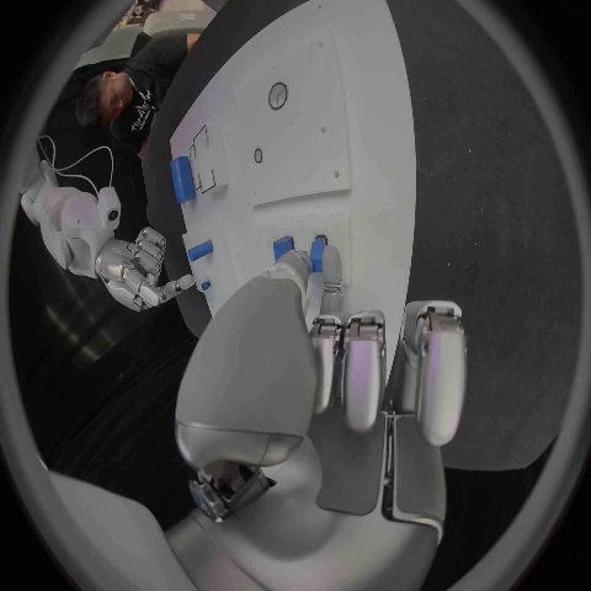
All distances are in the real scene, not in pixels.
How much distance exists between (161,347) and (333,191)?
1517mm

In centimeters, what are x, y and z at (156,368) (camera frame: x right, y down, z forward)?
(-101.5, 41.4, 91.3)

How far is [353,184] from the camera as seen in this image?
0.116 meters

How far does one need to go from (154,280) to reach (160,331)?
1.264 metres

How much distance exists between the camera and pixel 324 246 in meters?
0.136

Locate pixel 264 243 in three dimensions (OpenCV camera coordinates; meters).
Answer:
(-0.037, -0.048, 0.181)

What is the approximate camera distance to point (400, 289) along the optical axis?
0.422ft

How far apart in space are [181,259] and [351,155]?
451 millimetres

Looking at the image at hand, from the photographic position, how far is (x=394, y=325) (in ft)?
0.472

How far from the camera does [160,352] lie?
103.0 centimetres

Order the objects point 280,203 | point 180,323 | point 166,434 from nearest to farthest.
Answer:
point 280,203 → point 166,434 → point 180,323

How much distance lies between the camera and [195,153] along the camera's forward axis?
7.07 inches

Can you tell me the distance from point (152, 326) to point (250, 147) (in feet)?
4.647

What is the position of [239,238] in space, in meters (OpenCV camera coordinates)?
(-0.078, -0.064, 0.212)

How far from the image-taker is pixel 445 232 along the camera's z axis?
96 millimetres

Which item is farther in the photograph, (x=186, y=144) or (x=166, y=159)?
(x=166, y=159)

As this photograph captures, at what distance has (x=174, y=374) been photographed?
0.932 meters

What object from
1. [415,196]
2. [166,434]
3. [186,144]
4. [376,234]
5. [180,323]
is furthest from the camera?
[180,323]

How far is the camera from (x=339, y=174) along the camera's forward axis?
0.113 meters

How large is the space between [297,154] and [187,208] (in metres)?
0.263

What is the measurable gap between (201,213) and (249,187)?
0.466 feet

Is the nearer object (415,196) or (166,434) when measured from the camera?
(415,196)

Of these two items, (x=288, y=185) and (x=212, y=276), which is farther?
(x=212, y=276)
